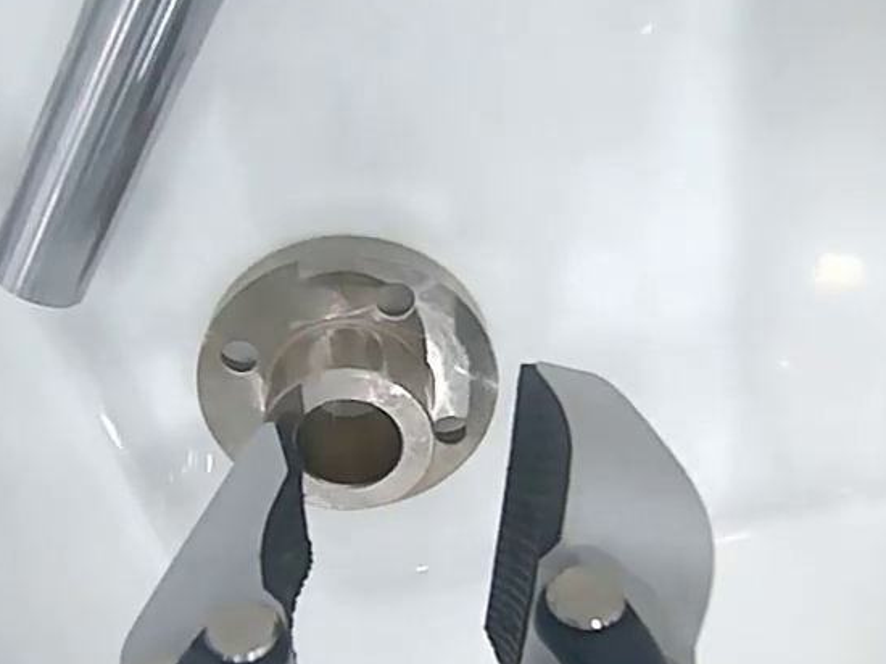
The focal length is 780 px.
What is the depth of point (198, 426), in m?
0.166
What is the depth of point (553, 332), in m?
0.158
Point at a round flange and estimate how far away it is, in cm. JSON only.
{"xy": [358, 344], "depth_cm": 13.0}
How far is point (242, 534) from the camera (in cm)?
9.9
